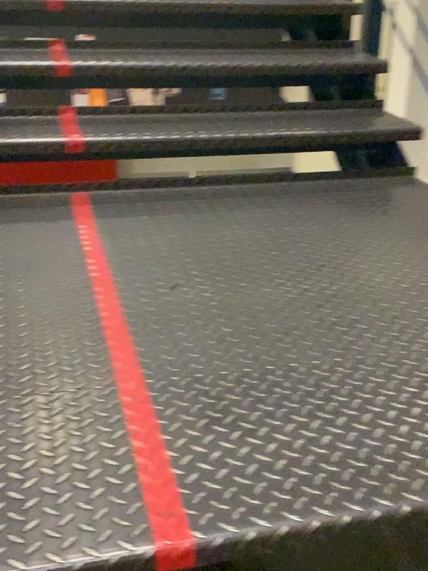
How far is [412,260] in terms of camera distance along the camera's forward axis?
73.9 inches

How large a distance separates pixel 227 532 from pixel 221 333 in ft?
1.81

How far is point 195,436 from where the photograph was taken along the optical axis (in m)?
1.19

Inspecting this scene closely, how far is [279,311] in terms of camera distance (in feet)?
5.26

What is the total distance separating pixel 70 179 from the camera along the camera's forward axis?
2344 mm

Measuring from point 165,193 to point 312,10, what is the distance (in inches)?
48.1

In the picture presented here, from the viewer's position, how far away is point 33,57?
2.69 m

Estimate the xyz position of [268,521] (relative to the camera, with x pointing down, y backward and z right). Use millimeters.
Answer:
(307, -1023, 72)

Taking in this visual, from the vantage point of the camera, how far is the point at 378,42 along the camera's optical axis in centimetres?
291

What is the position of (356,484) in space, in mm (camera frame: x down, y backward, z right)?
(279, -1095, 201)

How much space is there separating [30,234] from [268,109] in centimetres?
104

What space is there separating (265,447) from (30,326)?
58 centimetres

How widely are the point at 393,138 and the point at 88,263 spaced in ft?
4.20

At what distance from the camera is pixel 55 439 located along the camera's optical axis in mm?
1179

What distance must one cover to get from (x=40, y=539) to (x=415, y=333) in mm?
843

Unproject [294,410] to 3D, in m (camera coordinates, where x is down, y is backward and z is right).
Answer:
(0.20, -1.26, 0.13)

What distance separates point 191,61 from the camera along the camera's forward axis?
2.80 m

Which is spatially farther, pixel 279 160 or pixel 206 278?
pixel 279 160

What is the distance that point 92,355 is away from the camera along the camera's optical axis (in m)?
1.42
